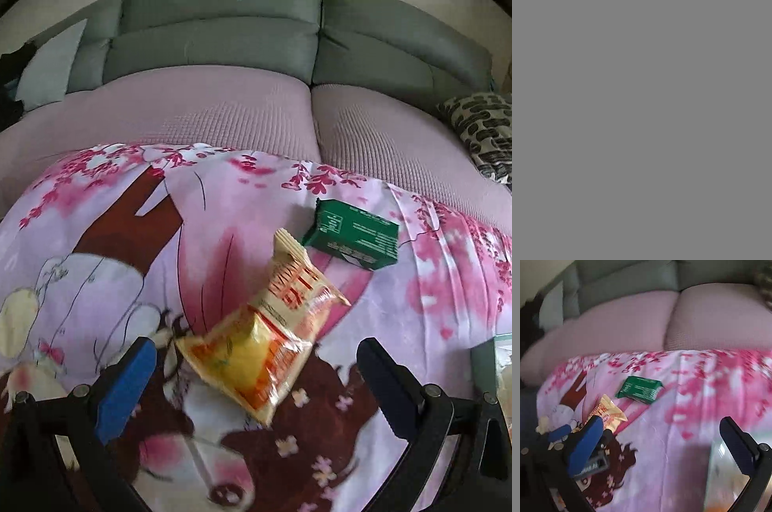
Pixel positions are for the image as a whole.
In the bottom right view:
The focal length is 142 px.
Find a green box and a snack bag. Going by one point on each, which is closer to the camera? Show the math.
Green box: pixel (639, 389), depth: about 24.0 cm
Snack bag: pixel (607, 413), depth: about 21.3 cm
Depths: 21.3 < 24.0
Closer to the camera: snack bag
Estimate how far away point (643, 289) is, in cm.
72.1
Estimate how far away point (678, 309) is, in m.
0.504
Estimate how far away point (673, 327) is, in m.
0.422
